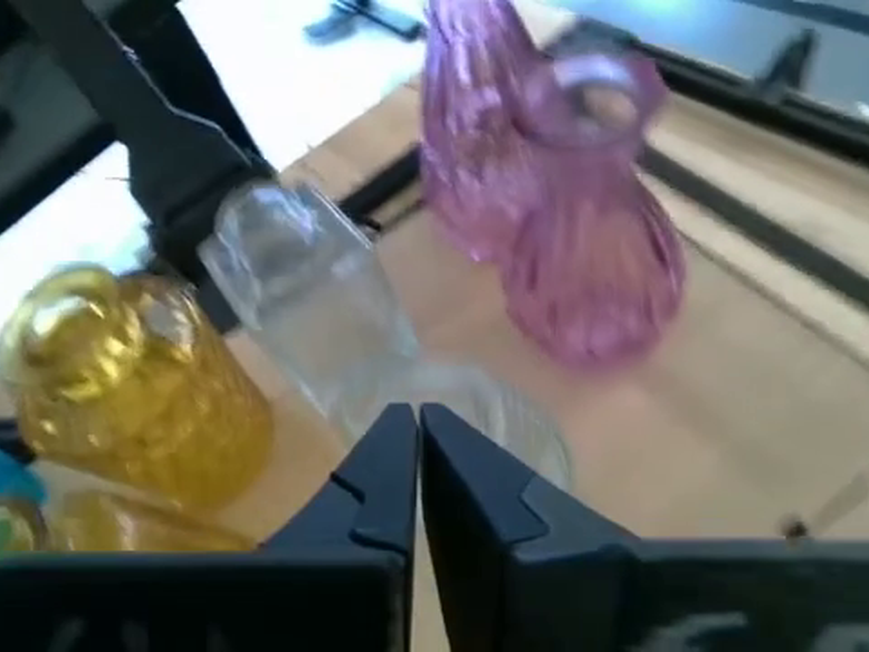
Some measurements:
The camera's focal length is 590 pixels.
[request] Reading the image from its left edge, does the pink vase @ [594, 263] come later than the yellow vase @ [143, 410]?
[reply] yes
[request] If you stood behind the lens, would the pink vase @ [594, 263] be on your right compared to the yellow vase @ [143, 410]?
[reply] yes
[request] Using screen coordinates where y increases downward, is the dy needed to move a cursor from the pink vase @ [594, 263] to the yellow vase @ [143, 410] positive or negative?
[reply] positive
